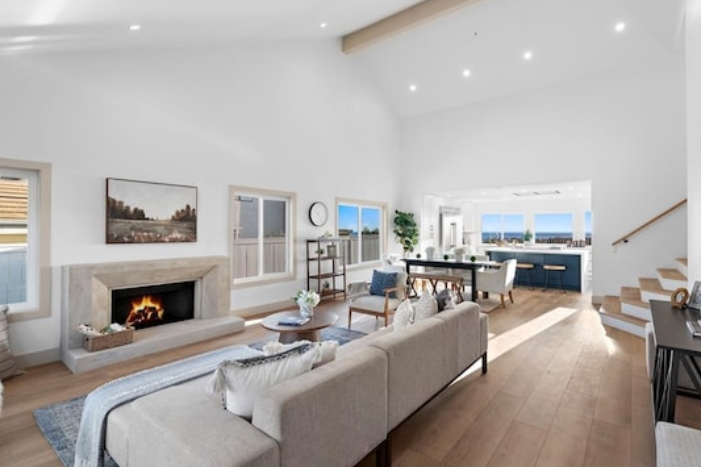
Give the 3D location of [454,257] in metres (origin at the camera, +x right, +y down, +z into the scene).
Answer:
(2.10, 0.47, 6.89)

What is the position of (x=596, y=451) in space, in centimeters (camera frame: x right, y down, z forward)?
(157, 139, 216)

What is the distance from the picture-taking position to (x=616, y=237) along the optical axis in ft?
19.4

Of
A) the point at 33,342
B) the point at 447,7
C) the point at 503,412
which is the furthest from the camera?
the point at 447,7

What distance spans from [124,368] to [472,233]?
10.3 m

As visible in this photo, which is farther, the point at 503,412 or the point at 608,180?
the point at 608,180

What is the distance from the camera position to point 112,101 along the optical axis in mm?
4218

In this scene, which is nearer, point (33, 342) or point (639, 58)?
point (33, 342)

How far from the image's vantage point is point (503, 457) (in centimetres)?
215

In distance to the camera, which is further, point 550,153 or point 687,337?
point 550,153

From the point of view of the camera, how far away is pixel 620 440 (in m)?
2.25

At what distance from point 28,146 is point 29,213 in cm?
68

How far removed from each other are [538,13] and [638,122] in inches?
101

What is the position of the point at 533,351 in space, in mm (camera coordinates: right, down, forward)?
(2087, 1341, 3871)

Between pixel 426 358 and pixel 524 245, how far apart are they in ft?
28.2

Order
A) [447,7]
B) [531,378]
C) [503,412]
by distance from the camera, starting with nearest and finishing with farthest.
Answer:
[503,412] < [531,378] < [447,7]

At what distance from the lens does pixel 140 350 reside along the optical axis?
4016mm

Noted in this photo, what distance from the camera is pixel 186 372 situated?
2.46m

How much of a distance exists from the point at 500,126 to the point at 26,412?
8120 millimetres

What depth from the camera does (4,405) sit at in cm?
299

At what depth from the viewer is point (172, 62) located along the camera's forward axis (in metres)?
4.70

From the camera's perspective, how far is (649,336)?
9.94 ft

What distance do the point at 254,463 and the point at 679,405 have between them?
3.30 m
